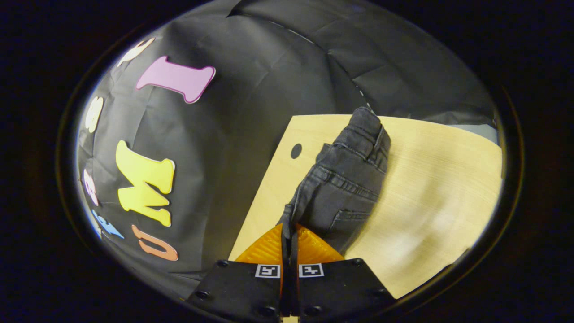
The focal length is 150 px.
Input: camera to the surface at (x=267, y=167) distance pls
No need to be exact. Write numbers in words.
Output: six hundred seventy-one millimetres
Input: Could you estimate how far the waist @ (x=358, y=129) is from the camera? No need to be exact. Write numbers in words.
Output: one hundred fifty-two millimetres
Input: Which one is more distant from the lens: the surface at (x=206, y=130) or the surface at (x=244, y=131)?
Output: the surface at (x=244, y=131)
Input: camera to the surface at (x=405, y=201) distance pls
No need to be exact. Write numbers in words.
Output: one hundred sixty-eight millimetres
